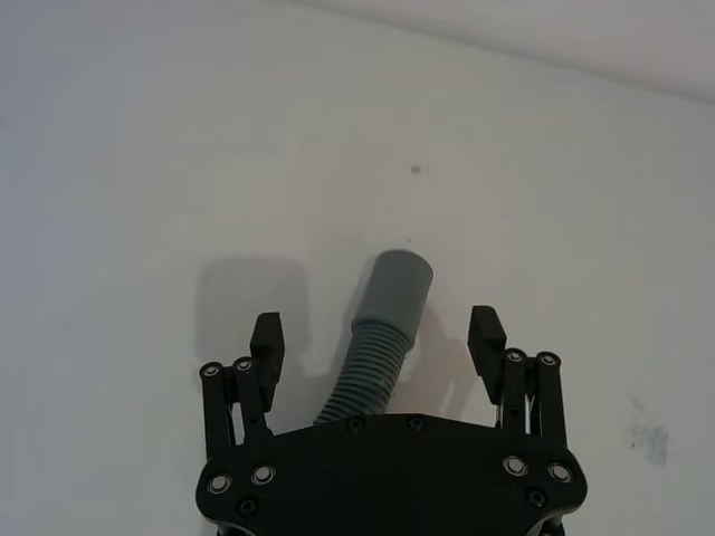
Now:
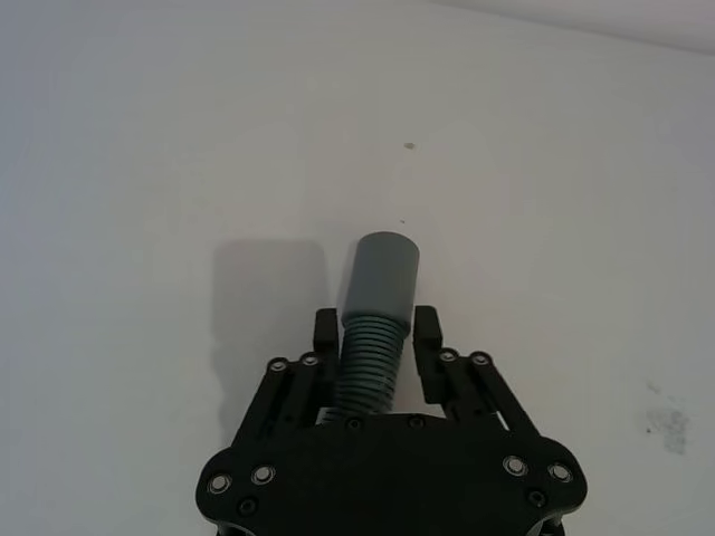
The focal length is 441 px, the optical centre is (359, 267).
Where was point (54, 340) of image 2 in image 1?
[73, 338]
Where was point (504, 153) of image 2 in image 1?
[503, 180]
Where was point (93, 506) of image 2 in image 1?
[108, 499]
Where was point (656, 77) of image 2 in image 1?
[643, 117]
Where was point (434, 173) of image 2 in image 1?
[438, 196]
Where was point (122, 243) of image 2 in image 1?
[141, 249]
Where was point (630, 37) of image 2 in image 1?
[620, 79]
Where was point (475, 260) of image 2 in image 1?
[475, 279]
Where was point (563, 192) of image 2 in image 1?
[557, 219]
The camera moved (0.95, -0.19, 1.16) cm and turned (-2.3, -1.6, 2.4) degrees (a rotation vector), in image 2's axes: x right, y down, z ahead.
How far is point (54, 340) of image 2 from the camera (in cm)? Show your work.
In image 1: (73, 338)
Lens distortion: small
With the camera's turn undone = (73, 338) rotated by (2.3, 1.6, -2.4) degrees = (95, 330)
Parallax in x = 95 - 54 = 41 px
Pixels from centre = 95 - 359 = -264 px
Depth = (focal length * move right - pixels from centre * move ahead) / parallax = (441 * 0.95 - (-264) * 1.16) / 41 = (418.95 - (-306.24)) / 41 = 725.19 / 41 = 17.7 cm
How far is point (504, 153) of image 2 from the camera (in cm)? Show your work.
In image 1: (503, 180)
Lens distortion: small
With the camera's turn undone = (503, 180) rotated by (2.3, 1.6, -2.4) degrees = (514, 154)
Parallax in x = 514 - 504 = 10 px
Pixels from centre = 514 - 359 = 155 px
Depth = (focal length * move right - pixels from centre * move ahead) / parallax = (441 * 0.95 - 155 * 1.16) / 10 = (418.95 - 179.8) / 10 = 239.15 / 10 = 23.9 cm
